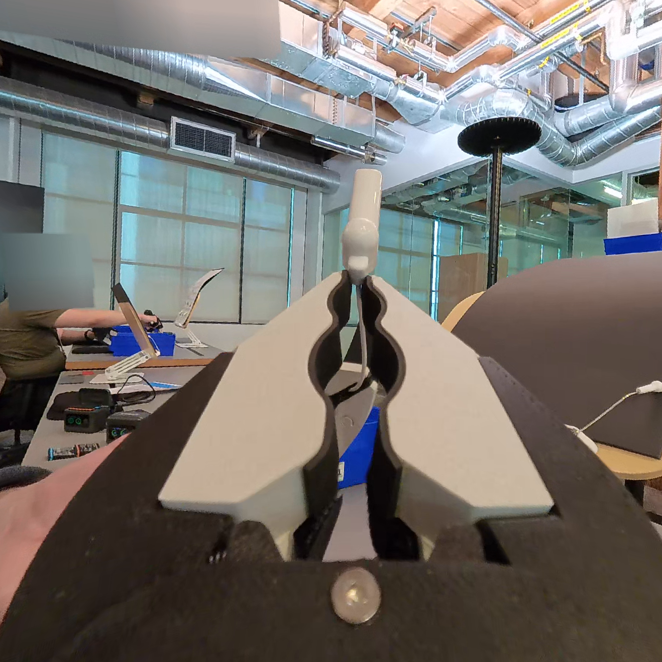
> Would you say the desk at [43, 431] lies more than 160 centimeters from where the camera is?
No
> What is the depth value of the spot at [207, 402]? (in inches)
3.3
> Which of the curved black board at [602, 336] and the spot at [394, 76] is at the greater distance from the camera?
spot at [394, 76]
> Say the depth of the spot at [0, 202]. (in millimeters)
3230
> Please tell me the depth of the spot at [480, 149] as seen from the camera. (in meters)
2.101
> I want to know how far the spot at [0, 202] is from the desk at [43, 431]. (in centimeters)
318.0
